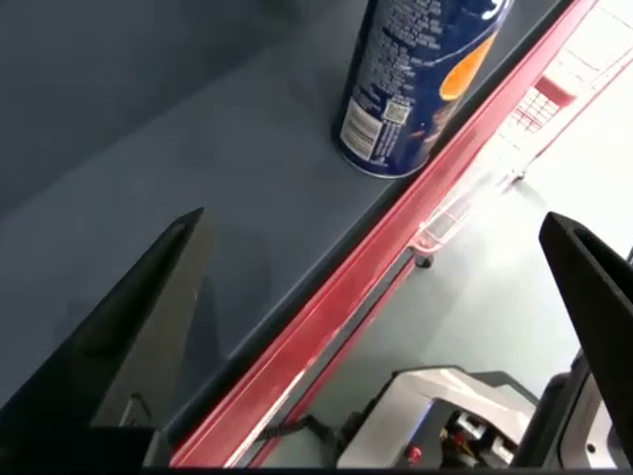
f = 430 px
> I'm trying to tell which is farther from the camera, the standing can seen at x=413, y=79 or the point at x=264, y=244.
point at x=264, y=244
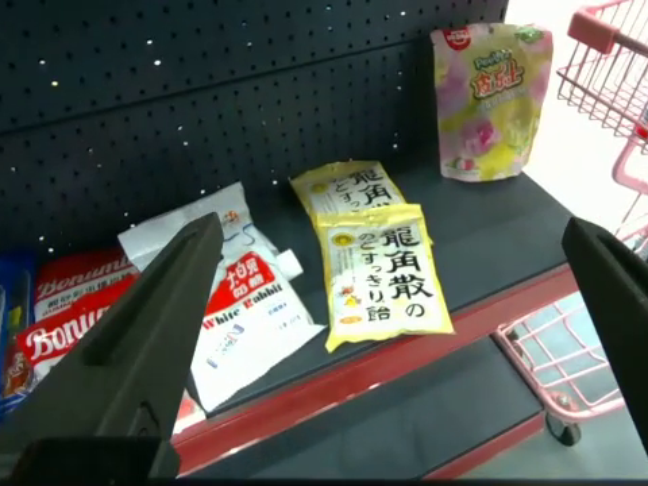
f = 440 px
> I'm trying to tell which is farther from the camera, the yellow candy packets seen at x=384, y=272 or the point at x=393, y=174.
point at x=393, y=174
